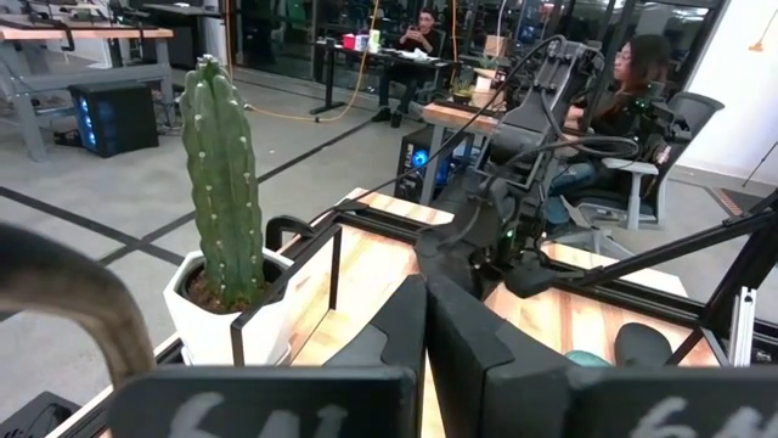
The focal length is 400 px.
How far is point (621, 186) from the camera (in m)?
2.099
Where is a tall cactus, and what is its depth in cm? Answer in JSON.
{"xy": [216, 132], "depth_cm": 35.9}
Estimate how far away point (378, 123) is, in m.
5.186
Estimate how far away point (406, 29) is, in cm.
502.9
